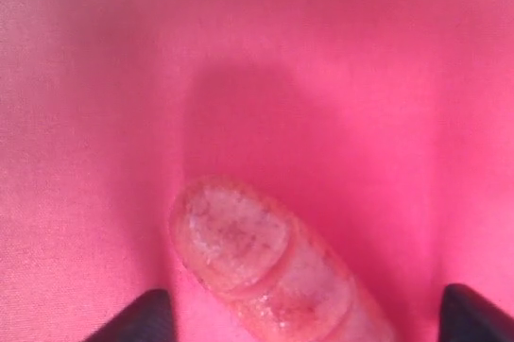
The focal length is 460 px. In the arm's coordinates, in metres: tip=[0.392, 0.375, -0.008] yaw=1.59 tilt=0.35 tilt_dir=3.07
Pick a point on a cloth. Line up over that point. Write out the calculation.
Cloth: pixel (425, 120)
Spot straight below the gripper: (306, 322)
Offset right in the image ≈ 0.032 m
Offset up in the image ≈ 0.054 m
Image right, in the arm's axes = (cos(yaw), sin(yaw)) = (cos(1.59), sin(1.59)) = (-0.019, 1.000)
Image up, in the arm's axes = (-sin(yaw), cos(yaw)) = (-1.000, -0.019)
Move = offset right × image right + offset up × image up = 0.032 × (-0.019, 1.000) + 0.054 × (-1.000, -0.019) = (-0.055, 0.031) m
Target = tip + move = (0.392, 0.375) + (-0.055, 0.031) = (0.337, 0.406) m
Distance to move = √((-0.055)² + 0.031²) = 0.063 m
Lined up before moving (within 0.02 m)? 0.063 ≥ 0.02, so no
